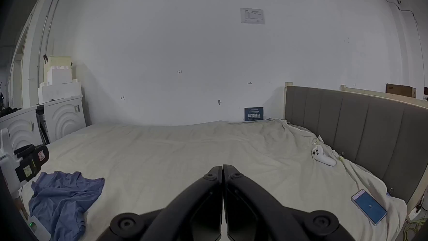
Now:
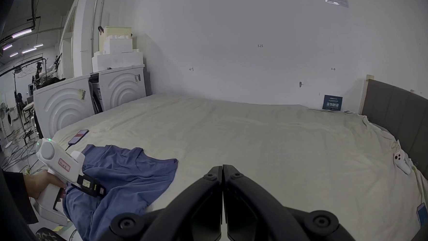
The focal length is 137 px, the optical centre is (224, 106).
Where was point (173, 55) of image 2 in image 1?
[106, 84]
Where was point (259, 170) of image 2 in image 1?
[163, 181]
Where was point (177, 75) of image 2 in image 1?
[111, 104]
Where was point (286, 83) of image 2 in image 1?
[205, 103]
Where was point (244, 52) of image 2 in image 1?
[165, 79]
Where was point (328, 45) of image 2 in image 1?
[243, 62]
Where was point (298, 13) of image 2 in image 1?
[214, 37]
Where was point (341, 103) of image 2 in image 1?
[262, 113]
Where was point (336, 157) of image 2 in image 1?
[239, 163]
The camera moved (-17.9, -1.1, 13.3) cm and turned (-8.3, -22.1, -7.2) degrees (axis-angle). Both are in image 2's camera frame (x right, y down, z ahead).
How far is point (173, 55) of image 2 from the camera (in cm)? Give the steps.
In image 1: (106, 84)
Lens distortion: too large to triangulate
Estimated depth ≈ 128.9 cm
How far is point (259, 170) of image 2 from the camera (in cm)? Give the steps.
In image 1: (163, 181)
Lens distortion: too large to triangulate
Estimated depth ≈ 39.1 cm
